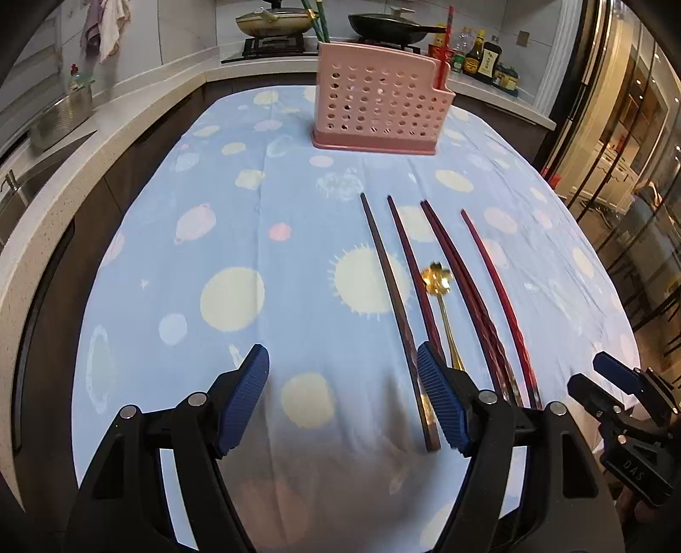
Tell which is farther away: the pink utensil holder at 377,104 or the gold spoon at 438,289.
The pink utensil holder
If I drew a straight line from the gold spoon at 438,289 to the table at 178,272, how long would it be in metres?
Roughly 0.213 m
How much is the distance from the spot at 336,406 to the pink utensil holder at 377,104 in metres?
Roughly 0.320 m
Distance of the spot at 541,426 relative to the spot at 333,52 in metres?
Roughly 0.343 m
How far back from the spot at 541,426 is the spot at 540,276 along the optical axis in metres?
Roughly 0.171 m
